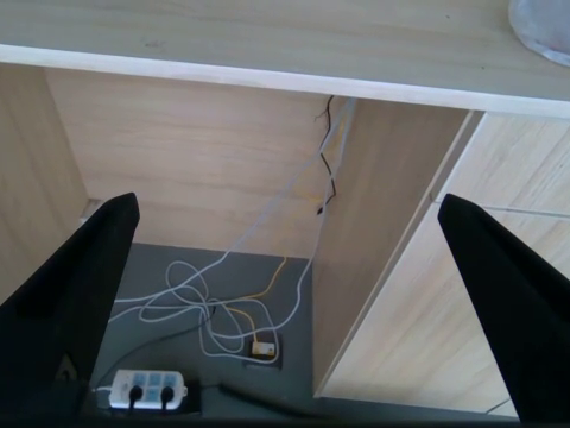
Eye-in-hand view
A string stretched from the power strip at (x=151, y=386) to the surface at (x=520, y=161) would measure 0.943 meters.
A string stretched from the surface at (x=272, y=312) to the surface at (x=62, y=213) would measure 0.655 meters.
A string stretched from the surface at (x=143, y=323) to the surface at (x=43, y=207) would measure 0.449 meters.
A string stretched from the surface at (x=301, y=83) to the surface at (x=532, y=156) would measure 0.270 meters.
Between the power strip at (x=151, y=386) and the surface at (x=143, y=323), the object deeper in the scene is the surface at (x=143, y=323).
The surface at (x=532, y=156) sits 0.445 meters from the camera.
